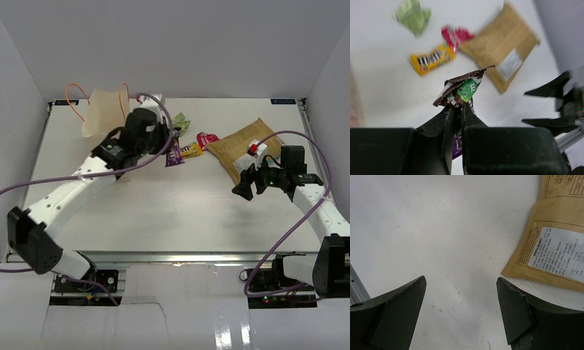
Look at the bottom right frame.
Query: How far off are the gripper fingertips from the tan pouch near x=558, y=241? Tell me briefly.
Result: Straight-line range from the fingertips to the tan pouch near x=558, y=241: 5.7 inches.
